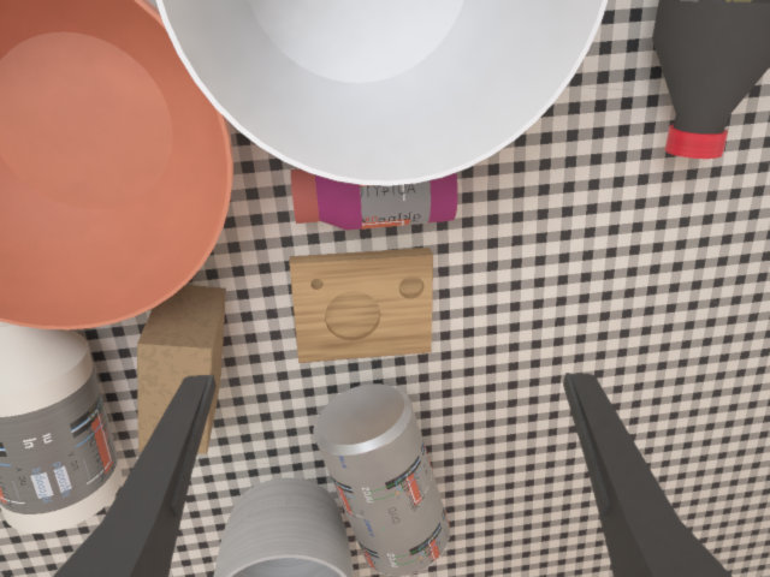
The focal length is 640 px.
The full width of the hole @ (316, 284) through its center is 0.7 centimetres.
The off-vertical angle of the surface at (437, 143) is 2°.
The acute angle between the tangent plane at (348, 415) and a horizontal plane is 90°.
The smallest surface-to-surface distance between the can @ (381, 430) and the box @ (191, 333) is 6.4 centimetres.
